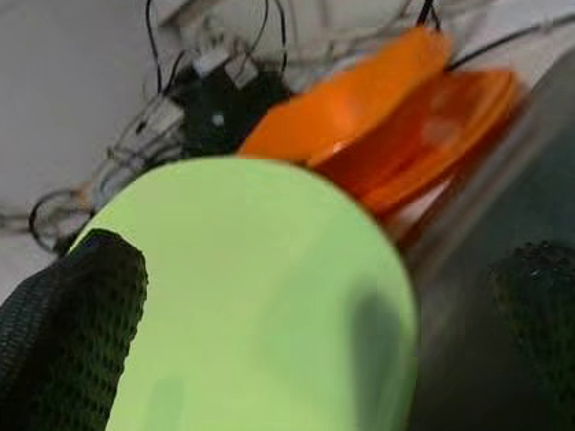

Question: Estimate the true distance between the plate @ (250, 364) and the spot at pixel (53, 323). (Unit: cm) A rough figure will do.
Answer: 12

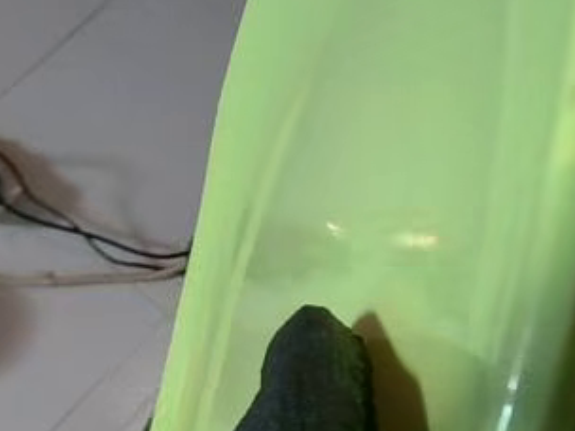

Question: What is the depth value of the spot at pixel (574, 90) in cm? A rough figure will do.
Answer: 6

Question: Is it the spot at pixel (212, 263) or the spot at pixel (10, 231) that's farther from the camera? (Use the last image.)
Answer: spot at pixel (10, 231)

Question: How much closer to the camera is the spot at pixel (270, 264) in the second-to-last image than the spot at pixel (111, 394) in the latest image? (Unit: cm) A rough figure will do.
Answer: 60

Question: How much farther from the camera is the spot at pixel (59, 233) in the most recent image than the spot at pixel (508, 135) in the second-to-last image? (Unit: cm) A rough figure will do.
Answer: 46

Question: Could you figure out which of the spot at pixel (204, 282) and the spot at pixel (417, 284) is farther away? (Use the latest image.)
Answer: spot at pixel (204, 282)

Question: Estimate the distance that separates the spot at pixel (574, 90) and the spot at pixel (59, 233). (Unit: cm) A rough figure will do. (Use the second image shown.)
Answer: 78

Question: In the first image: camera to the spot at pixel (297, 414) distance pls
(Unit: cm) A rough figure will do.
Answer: 17

